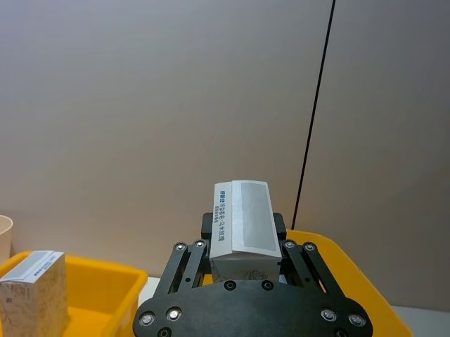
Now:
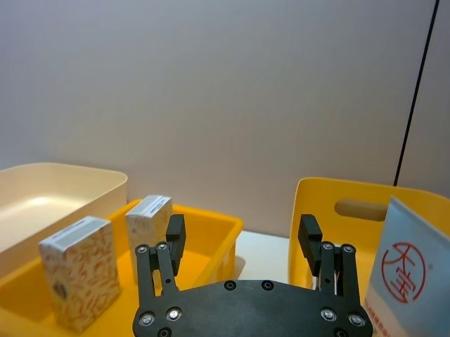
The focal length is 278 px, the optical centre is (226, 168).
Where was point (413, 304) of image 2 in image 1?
out of view
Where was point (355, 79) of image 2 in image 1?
[258, 132]
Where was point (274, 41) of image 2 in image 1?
[185, 90]
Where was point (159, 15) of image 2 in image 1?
[63, 48]
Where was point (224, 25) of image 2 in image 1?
[135, 69]
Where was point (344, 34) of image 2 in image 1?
[248, 91]
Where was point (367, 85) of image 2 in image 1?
[268, 138]
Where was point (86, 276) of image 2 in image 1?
out of view
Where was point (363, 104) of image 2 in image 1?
[265, 155]
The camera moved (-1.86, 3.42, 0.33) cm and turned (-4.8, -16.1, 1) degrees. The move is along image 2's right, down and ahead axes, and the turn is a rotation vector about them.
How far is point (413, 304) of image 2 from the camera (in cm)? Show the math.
Match in image 1: out of view, so can't triangulate
Depth by eye ~ 16.9 cm
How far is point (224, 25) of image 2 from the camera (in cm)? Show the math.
Match in image 1: (135, 69)
Lens distortion: small
Without the rotation = (135, 69) rotated by (4.8, 16.1, -1) degrees = (213, 49)
Parallax in y = 49 - 25 = 24 px
Pixels from centre = 49 - 168 = -119 px
Depth = (focal length * move down - pixels from centre * move ahead) / parallax = (278 * 3.42 - (-119) * 0.33) / 24 = (950.76 - (-39.27)) / 24 = 990.03 / 24 = 41.3 cm
